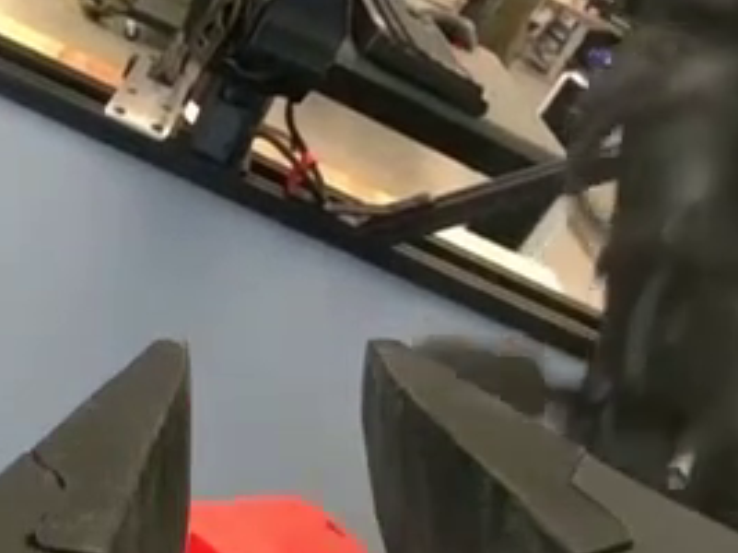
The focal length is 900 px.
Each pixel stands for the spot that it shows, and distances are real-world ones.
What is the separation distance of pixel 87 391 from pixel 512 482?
344 millimetres

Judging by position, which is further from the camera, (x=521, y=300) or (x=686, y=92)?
(x=521, y=300)

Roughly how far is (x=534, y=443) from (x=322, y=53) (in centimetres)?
55.1

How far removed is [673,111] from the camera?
312mm

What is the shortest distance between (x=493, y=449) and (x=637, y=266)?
24.5cm

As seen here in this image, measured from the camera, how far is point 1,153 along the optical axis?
525 mm

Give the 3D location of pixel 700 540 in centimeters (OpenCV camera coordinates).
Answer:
(2.2, 1.8, 6.7)

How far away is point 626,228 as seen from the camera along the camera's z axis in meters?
0.320

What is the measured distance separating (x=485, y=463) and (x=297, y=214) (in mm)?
592

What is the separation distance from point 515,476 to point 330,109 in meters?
0.931

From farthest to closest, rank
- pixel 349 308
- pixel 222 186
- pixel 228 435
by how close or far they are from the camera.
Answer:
pixel 222 186 → pixel 349 308 → pixel 228 435

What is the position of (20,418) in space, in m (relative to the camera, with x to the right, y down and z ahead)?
(-0.141, 0.059, 0.349)

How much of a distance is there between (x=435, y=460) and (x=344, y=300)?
0.520m

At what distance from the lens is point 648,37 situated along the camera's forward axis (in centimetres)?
33.4

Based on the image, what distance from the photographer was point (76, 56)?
0.700m

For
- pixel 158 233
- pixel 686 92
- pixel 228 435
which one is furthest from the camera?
pixel 158 233

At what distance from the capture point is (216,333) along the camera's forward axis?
19.09 inches

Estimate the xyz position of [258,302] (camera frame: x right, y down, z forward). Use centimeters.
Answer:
(-6.7, 1.6, 53.7)

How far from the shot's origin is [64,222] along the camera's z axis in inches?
19.52

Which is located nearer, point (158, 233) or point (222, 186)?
point (158, 233)

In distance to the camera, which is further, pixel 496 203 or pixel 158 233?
pixel 496 203

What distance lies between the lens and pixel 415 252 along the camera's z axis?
698 millimetres

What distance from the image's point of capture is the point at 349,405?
19.53 inches
